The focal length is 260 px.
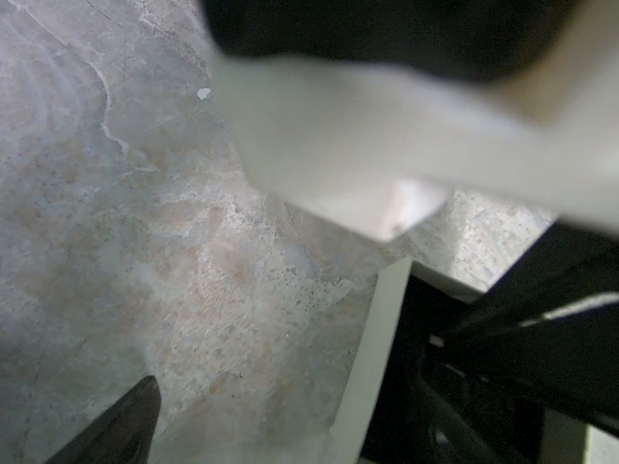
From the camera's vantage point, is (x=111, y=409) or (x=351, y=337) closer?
(x=111, y=409)

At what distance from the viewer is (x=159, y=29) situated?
166mm

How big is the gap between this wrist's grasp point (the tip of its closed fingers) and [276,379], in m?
0.03

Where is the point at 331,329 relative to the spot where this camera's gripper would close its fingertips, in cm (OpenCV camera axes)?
(1.9, -0.8, 3.1)

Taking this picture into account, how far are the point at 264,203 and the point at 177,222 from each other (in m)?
0.05

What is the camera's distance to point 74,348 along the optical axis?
11.1 centimetres

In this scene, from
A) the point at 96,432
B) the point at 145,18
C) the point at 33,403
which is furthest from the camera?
the point at 145,18

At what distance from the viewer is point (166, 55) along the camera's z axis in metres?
0.16

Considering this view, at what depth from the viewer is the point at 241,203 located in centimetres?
13.9

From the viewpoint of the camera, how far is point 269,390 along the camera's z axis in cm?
11.5

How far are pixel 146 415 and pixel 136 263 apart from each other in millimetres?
70

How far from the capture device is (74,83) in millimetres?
149

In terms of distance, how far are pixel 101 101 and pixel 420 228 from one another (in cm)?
19.8

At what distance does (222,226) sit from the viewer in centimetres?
13.4

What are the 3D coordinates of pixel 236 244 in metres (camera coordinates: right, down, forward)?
(-0.038, 0.006, 0.132)

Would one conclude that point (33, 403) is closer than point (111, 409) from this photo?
No

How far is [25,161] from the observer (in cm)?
13.3

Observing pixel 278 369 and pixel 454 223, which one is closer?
pixel 278 369

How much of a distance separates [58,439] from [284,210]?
0.14m

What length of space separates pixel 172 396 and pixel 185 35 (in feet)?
0.66

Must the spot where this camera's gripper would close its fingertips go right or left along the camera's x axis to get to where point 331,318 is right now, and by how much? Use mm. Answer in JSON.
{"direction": "right", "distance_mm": 19}

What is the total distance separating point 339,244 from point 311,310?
1.37 inches

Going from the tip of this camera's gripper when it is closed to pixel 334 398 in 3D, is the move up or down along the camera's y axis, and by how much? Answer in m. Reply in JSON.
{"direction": "down", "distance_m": 0.018}

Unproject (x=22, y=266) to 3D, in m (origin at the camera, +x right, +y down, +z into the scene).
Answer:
(-0.145, 0.016, 0.118)

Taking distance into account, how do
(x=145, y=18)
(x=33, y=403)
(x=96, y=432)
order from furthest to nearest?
(x=145, y=18) → (x=33, y=403) → (x=96, y=432)

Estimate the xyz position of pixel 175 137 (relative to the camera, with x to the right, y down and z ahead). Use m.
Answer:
(-0.078, -0.051, 0.146)

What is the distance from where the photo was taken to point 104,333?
11.4 cm
